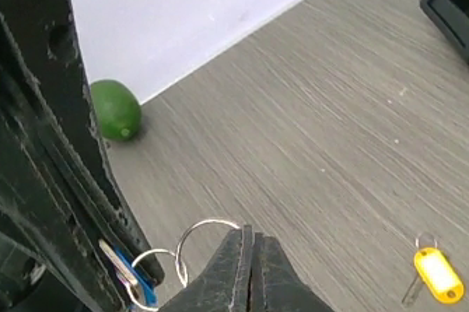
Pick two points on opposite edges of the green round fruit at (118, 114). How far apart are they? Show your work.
Real size ≈ 7.4 cm
Opposite edges: (111, 80), (125, 141)
Size in the image = √((125 - 111)² + (141 - 80)²) = 63 px
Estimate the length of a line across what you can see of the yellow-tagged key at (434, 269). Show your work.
Real size ≈ 4.9 cm
Opposite edges: (420, 248), (456, 303)
Size in the image = √((456 - 420)² + (303 - 248)²) = 66 px
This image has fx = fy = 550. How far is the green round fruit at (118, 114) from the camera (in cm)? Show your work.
Depth = focal length × real size / size in the image = 550 × 7.4 / 63 = 64.6 cm
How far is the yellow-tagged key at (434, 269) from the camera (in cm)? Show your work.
Depth = focal length × real size / size in the image = 550 × 4.9 / 66 = 40.8 cm
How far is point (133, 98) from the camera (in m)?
0.639
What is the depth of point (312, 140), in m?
0.544
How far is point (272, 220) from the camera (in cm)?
49.7
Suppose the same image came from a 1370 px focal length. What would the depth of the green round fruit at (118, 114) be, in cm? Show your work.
Depth = focal length × real size / size in the image = 1370 × 7.4 / 63 = 160.9 cm
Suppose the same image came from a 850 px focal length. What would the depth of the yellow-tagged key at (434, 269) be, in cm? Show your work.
Depth = focal length × real size / size in the image = 850 × 4.9 / 66 = 63.1 cm
